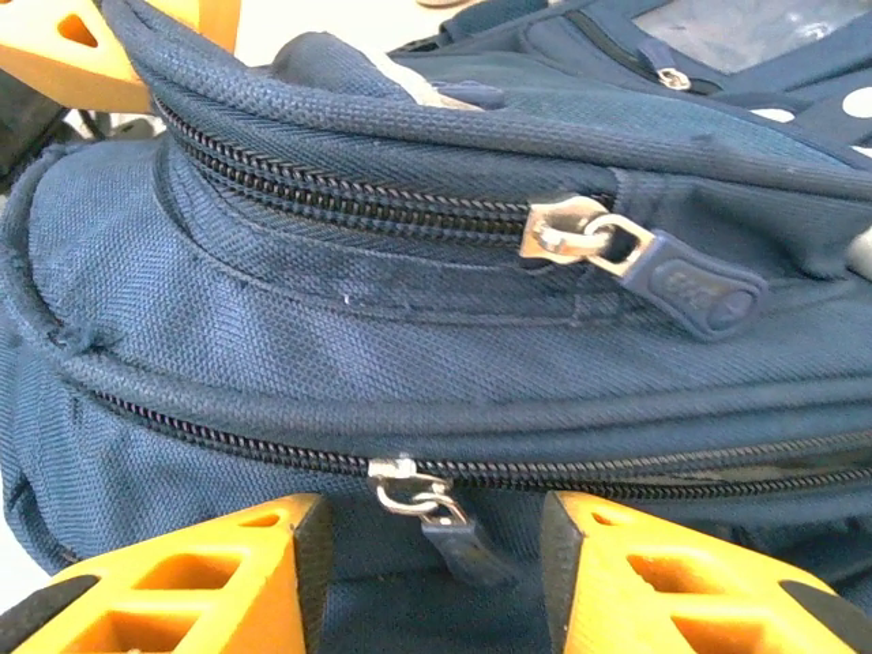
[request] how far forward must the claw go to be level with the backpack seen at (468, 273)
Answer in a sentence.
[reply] Looking down the gripper's axis, the fingertips are behind the backpack seen at (468, 273) by 0.017 meters.
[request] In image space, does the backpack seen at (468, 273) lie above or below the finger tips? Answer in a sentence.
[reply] In the frame, the backpack seen at (468, 273) is above the finger tips.
